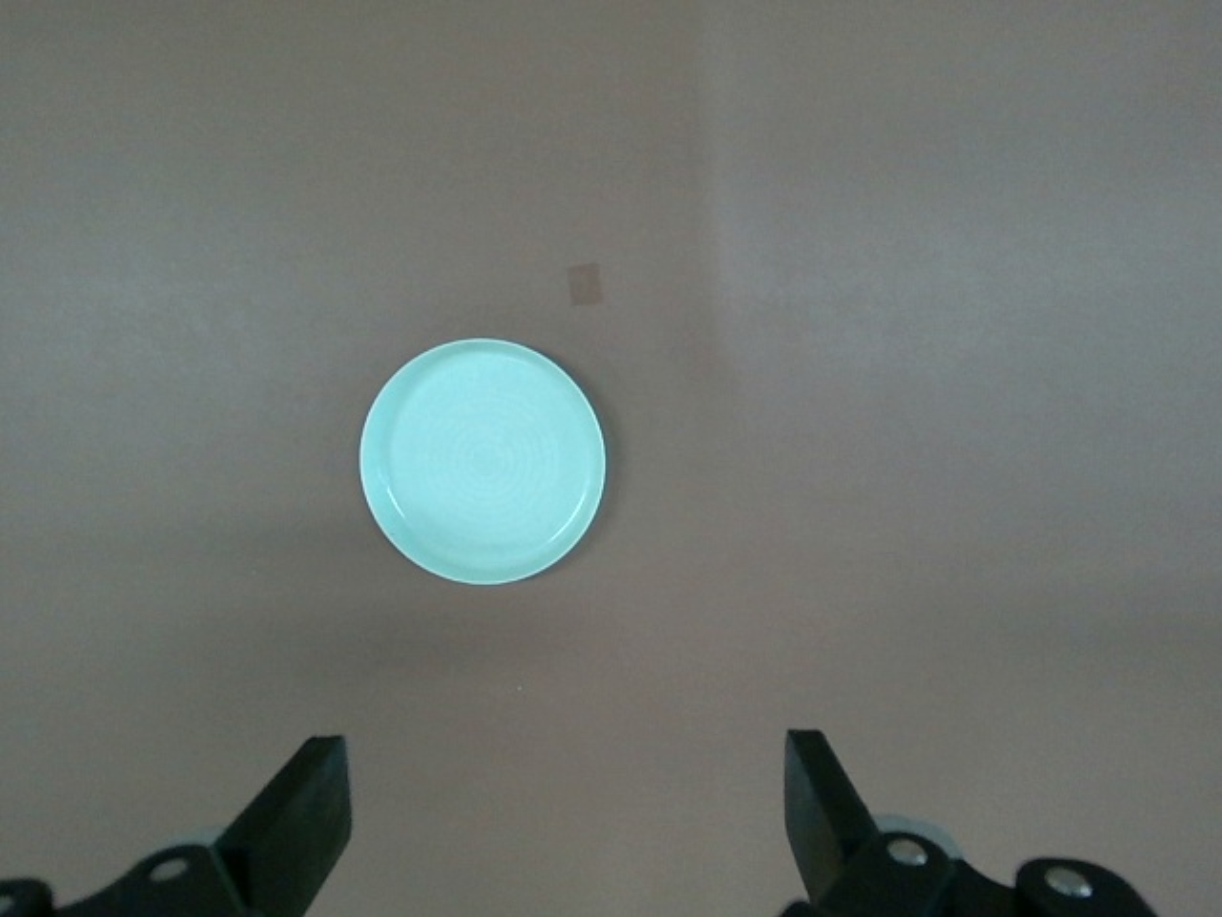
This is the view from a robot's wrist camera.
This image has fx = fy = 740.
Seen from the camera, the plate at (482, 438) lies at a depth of 57 centimetres.
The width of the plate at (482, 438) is 19 centimetres.
